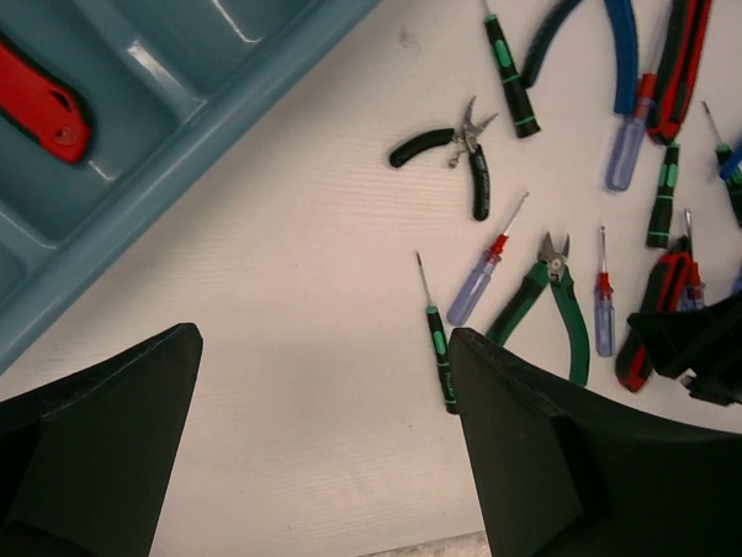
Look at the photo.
1. If the thin green-and-black screwdriver seen at (434, 317) were knocked directly away from the green screwdriver seen at (658, 235), would it slide toward the left or right edge of the picture?
Left.
2. If the gripper was sweeping leftward in the camera view to line up with the green screwdriver seen at (658, 235) and stopped now, which describes its error, overshot or stopped short?
Overshot.
